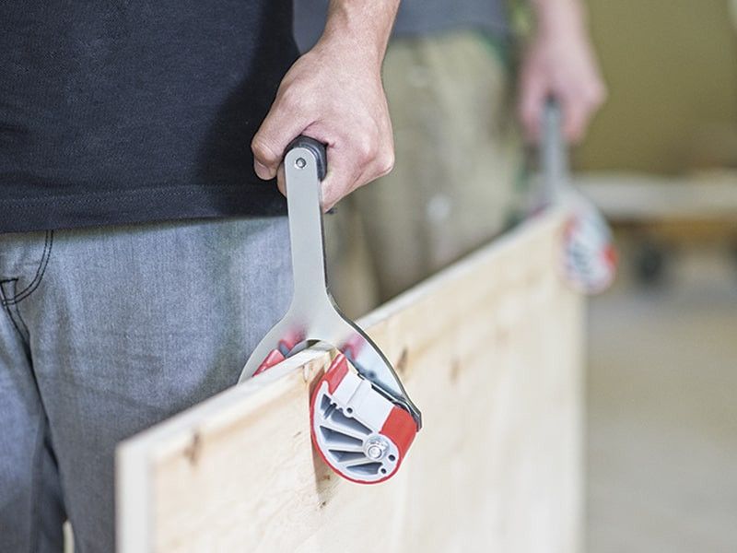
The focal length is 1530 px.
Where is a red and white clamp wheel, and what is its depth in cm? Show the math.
Position in the image: (358, 426)
Endpoints: (325, 372), (390, 476)
Span in pixels = √((390 − 325)² + (476 − 372)²) = 123 px
Real span ≈ 10.0 cm
Depth = focal length × real span / span in pixels = 1530 × 10.0 / 123 = 124.4 cm
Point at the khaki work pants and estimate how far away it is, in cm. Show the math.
Position in the image: (431, 170)
Endpoints: (359, 313), (489, 40)
Span in pixels = √((489 − 359)² + (313 − 40)²) = 302 px
Real span ≈ 42.6 cm
Depth = focal length × real span / span in pixels = 1530 × 42.6 / 302 = 215.8 cm
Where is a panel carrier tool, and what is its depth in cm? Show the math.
Position in the image: (313, 316)
Endpoints: (288, 147), (374, 482)
Span in pixels = √((374 − 288)² + (482 − 147)²) = 346 px
Real span ≈ 28.4 cm
Depth = focal length × real span / span in pixels = 1530 × 28.4 / 346 = 125.6 cm
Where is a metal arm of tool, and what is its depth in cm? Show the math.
Position in the image: (314, 283)
Endpoints: (289, 145), (419, 427)
Span in pixels = √((419 − 289)² + (427 − 145)²) = 311 px
Real span ≈ 25.7 cm
Depth = focal length × real span / span in pixels = 1530 × 25.7 / 311 = 126.4 cm
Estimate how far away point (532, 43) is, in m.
2.28
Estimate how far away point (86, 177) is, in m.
1.29
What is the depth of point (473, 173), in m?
2.17
